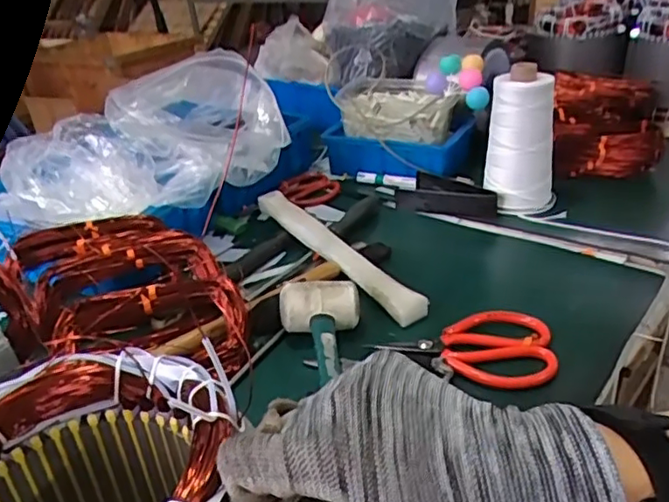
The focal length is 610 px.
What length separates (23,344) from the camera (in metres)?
0.47

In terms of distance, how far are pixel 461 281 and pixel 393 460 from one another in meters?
0.47

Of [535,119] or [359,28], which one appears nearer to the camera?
[535,119]

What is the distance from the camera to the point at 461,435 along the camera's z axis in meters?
0.23

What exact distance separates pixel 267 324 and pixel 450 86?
433mm

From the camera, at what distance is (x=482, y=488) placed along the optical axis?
222mm

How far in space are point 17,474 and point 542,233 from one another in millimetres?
584

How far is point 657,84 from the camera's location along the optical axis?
99.6cm

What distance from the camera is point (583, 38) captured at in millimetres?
1010

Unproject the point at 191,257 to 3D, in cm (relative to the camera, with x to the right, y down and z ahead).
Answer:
(-14.5, 0.7, 61.0)

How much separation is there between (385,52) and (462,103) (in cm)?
14.1

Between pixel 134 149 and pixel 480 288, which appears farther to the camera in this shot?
pixel 134 149

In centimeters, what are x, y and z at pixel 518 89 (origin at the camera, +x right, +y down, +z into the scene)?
(20.8, -18.3, 68.9)

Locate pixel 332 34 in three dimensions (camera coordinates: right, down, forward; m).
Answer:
(-0.003, -0.339, 0.949)

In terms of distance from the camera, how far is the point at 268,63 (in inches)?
39.01

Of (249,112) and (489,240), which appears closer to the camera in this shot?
(489,240)

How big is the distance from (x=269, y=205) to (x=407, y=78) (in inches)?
12.57

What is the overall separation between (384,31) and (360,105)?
0.394 feet

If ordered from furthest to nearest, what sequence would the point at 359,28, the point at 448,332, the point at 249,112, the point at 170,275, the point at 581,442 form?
the point at 359,28 → the point at 249,112 → the point at 170,275 → the point at 448,332 → the point at 581,442

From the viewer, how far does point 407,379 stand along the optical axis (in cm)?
25.3

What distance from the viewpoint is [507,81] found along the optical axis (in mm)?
696

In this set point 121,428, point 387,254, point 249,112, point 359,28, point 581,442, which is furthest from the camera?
point 359,28

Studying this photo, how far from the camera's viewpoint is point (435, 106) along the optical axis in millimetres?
811
